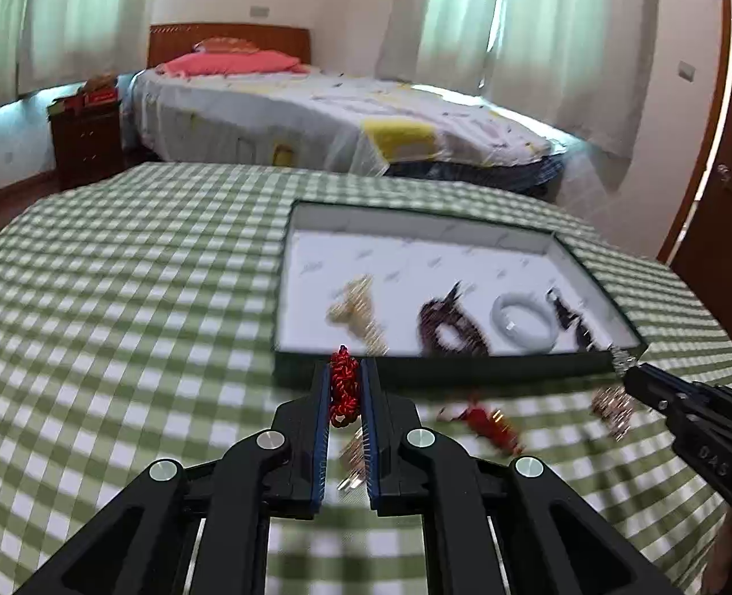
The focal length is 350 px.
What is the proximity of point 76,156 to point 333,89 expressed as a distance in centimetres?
155.5

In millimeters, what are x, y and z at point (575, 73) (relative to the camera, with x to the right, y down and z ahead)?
(1049, -1074, 1226)

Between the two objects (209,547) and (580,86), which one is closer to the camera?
(209,547)

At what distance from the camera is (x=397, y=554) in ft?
0.463

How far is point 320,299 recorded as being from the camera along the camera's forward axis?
284 mm

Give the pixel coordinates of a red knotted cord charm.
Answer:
(343, 386)

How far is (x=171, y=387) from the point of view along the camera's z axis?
19.3 cm

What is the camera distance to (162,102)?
1.227 meters

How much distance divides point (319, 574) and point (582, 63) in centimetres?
197.4

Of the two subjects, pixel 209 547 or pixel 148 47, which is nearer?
pixel 209 547

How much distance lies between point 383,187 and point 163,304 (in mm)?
400

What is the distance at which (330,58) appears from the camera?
2.323m

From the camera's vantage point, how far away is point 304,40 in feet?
7.639

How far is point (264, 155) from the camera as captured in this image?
80.4 centimetres

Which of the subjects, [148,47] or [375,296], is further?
[148,47]

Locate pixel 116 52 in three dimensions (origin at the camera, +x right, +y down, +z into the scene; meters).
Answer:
(-1.539, -1.524, 1.351)

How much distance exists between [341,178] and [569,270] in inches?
14.28

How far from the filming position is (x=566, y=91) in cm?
129.1
